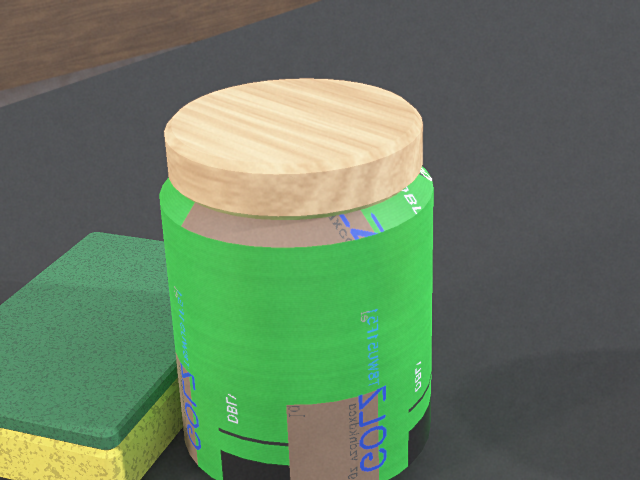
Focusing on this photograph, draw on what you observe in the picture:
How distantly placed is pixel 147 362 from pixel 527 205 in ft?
0.698

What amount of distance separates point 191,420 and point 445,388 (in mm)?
90

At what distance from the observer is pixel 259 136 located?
0.289m

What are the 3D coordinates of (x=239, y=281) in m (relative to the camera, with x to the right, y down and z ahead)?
(-0.020, 0.010, 0.284)

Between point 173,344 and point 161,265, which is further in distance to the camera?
point 161,265

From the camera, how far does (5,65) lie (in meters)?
3.291

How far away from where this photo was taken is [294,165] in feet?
0.893

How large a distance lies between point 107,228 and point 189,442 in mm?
177

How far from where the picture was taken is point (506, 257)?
1.472 ft

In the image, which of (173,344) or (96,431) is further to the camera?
(173,344)

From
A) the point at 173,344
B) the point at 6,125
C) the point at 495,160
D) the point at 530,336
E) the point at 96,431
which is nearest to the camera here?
the point at 96,431

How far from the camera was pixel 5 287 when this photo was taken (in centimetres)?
44.0

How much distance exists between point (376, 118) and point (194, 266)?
0.061m

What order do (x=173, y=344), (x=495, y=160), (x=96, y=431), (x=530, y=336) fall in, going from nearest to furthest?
(x=96, y=431) < (x=173, y=344) < (x=530, y=336) < (x=495, y=160)

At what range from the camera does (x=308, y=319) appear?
28.6 centimetres

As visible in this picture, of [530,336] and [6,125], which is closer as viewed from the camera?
[530,336]

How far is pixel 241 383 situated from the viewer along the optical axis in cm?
29.8

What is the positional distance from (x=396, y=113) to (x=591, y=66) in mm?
391

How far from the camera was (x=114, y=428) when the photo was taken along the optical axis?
1.021 feet

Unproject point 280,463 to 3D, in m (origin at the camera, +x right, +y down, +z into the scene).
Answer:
(-0.011, 0.060, 0.306)

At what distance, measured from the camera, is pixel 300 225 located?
0.913 ft

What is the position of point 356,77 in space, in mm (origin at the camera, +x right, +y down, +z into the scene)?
(21, -93, 657)

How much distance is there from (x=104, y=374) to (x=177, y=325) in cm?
3.8
